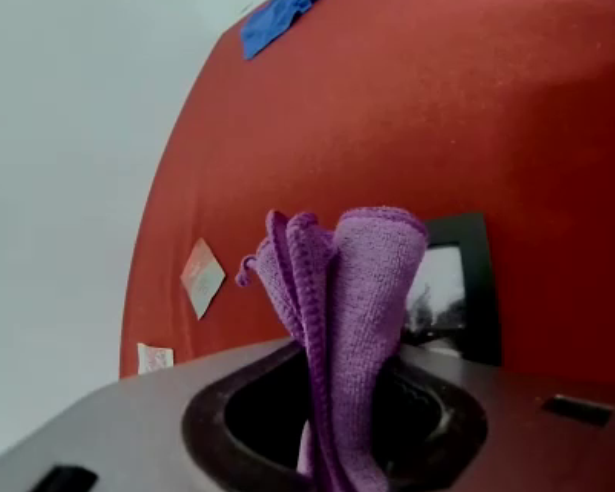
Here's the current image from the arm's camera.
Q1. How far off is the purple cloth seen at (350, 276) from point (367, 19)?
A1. 33.4 cm

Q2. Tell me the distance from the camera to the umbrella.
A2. I can't find the umbrella in this picture.

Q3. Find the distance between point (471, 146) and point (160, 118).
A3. 63.0 cm

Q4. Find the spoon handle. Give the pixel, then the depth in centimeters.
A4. I don't see any spoon handle in this image.

